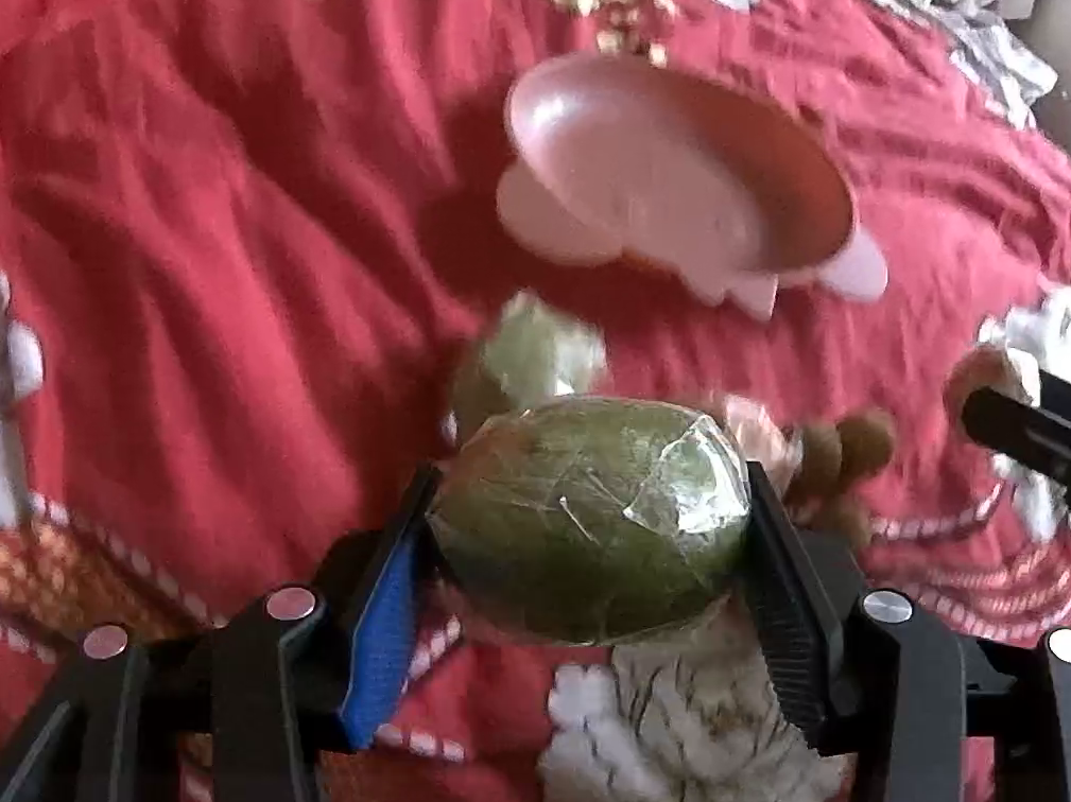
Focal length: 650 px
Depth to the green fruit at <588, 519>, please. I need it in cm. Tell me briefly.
The z-distance from the camera to the green fruit at <588, 519> is 9cm.

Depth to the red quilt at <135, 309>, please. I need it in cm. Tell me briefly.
The z-distance from the camera to the red quilt at <135, 309> is 15cm.

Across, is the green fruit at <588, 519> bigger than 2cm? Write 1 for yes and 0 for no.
1

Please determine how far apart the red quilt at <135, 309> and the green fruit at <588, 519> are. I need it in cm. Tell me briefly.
The Euclidean distance from the red quilt at <135, 309> to the green fruit at <588, 519> measures 14cm.

